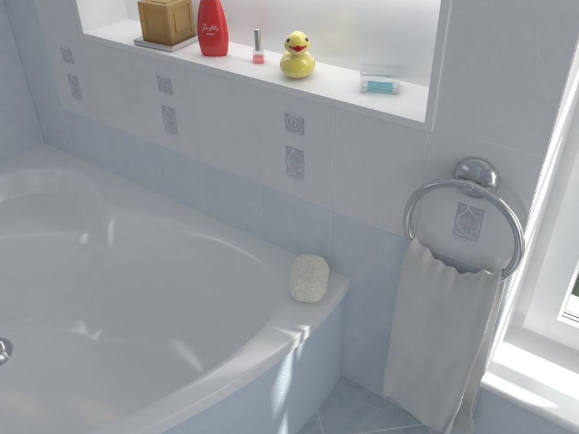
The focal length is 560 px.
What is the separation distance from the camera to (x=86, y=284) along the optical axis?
6.83ft

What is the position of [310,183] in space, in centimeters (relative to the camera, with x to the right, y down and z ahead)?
(6, -10, 160)

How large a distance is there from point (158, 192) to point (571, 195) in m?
1.37

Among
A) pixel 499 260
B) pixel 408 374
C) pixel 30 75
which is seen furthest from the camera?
pixel 30 75

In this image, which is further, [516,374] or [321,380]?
[321,380]

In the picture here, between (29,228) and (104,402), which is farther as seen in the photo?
(29,228)

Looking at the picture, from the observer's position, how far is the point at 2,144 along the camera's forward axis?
7.50 feet

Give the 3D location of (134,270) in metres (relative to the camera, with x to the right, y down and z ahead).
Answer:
(-0.55, 0.19, 2.00)

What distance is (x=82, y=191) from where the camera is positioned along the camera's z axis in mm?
2205

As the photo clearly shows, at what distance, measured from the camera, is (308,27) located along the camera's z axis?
1583 millimetres

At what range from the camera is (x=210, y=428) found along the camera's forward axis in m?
1.44

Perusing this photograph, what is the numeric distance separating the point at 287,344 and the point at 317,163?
0.50 metres

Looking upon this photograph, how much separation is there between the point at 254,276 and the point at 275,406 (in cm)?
40

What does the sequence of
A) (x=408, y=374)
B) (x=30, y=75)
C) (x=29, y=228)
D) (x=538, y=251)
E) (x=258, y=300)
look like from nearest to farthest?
1. (x=538, y=251)
2. (x=408, y=374)
3. (x=258, y=300)
4. (x=29, y=228)
5. (x=30, y=75)

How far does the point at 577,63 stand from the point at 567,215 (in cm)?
44

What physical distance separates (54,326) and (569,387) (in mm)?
1731

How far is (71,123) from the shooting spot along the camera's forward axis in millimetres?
2230

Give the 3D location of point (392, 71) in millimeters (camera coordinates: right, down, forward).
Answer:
(257, -363, 1406)

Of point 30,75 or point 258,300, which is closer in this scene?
point 258,300

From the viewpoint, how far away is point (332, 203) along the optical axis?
159 centimetres

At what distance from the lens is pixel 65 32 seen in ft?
6.41

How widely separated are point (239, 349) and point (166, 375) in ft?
1.90

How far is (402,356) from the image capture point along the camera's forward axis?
1.63 m
